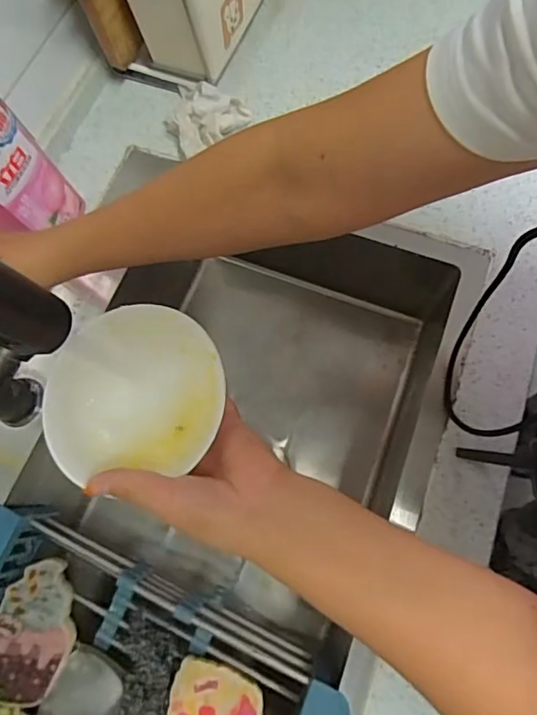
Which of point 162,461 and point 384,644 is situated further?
point 162,461

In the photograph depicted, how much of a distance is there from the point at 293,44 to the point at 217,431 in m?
0.547

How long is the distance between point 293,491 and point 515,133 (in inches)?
8.97

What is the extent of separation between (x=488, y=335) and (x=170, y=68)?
48.6 centimetres

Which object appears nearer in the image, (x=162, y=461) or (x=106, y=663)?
(x=162, y=461)

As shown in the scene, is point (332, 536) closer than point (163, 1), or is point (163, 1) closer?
point (332, 536)

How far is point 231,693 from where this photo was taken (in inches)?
21.77

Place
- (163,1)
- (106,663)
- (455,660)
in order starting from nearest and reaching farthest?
(455,660), (163,1), (106,663)

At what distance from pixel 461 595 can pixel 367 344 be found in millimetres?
473

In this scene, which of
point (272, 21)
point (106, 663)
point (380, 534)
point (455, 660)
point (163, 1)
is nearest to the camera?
point (455, 660)

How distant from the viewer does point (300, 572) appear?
12.48 inches

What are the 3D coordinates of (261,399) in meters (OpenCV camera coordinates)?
(-0.010, 0.048, 0.750)

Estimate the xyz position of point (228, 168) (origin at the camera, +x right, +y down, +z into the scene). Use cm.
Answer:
(-2.5, -12.2, 31.8)

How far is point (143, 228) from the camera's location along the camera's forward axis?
35.7cm

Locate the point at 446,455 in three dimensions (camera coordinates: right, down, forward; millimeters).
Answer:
(166, 84, 517)

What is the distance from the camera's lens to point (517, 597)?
31.2 centimetres

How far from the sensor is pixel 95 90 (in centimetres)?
63.9

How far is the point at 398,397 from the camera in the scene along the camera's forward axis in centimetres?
72.6

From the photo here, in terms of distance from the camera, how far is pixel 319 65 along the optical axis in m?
0.643

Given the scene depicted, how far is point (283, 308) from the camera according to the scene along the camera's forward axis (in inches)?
29.60

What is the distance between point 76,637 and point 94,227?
1.425ft

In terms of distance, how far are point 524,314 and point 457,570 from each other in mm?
314

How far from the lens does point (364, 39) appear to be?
642 mm
